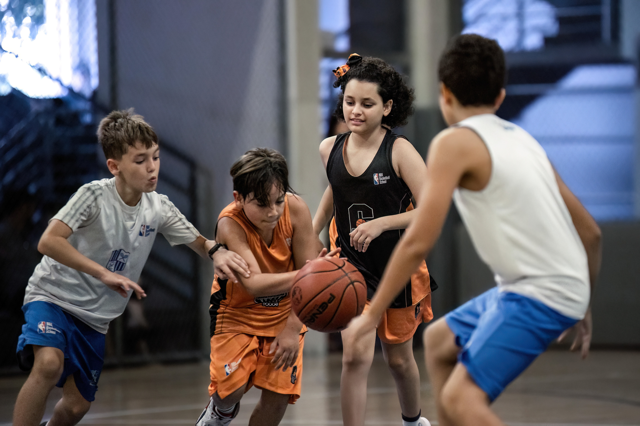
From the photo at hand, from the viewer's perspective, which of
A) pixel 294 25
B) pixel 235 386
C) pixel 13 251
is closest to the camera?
pixel 235 386

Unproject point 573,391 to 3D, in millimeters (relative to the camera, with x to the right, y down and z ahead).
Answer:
(1750, 1237, 9734)

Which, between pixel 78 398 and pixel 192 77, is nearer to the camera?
pixel 78 398

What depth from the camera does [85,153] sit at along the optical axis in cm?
1295

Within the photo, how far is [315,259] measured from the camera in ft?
16.7

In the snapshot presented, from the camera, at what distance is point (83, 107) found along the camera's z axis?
13070 millimetres

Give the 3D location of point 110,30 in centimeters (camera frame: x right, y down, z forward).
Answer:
(-199, -173, 1334)

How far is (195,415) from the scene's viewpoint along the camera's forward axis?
8484 millimetres

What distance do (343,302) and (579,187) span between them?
11188 mm

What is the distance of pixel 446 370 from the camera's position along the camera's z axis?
14.4 feet

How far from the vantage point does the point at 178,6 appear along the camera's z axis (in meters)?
14.2

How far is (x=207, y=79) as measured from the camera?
47.1 ft

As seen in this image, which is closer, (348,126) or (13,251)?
(348,126)

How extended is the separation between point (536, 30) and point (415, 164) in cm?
1069

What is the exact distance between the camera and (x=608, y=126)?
15.6 meters

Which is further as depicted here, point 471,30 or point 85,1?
point 471,30

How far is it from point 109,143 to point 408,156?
125 centimetres

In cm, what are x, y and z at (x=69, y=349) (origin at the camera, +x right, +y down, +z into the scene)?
(-104, 57, 584)

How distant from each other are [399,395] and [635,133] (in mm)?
9757

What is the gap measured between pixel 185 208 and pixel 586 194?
15.1 ft

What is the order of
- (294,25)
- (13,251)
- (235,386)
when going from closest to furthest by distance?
(235,386) → (13,251) → (294,25)

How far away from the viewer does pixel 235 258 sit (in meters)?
5.42

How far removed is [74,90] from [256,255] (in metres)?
7.61
